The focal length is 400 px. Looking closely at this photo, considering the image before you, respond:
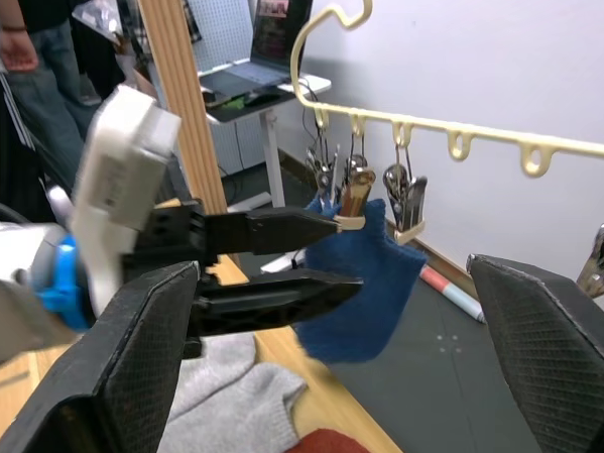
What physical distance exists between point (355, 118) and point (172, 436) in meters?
0.29

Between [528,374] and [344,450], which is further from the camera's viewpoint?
[344,450]

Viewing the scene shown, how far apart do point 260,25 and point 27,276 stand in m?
1.35

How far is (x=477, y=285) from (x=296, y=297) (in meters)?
0.08

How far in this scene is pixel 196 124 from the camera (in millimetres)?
505

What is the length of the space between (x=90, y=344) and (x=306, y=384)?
1.030ft

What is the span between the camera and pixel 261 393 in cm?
34.6

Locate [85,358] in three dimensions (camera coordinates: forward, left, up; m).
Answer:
(0.062, 0.035, -0.021)

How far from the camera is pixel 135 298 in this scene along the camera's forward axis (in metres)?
0.08

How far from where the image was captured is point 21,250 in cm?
17.8

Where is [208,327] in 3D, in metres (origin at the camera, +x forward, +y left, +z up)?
(0.172, 0.041, -0.045)

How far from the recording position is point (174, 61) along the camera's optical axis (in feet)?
1.51

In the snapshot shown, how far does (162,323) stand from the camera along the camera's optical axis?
0.08m

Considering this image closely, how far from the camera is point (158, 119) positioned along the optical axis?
0.14 m

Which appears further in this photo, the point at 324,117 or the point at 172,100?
the point at 172,100

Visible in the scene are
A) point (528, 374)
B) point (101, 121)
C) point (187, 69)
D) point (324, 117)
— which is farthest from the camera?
point (187, 69)

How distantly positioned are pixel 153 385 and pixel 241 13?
170.1cm

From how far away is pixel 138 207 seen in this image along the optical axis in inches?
5.83

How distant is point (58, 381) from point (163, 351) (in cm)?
2.3

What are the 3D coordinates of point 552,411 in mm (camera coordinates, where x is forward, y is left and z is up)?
(71, -47, -34)

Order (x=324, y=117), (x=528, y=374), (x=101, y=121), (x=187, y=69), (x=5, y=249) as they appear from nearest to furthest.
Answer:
(x=528, y=374)
(x=101, y=121)
(x=5, y=249)
(x=324, y=117)
(x=187, y=69)

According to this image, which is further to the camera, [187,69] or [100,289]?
[187,69]

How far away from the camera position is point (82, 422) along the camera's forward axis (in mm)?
57
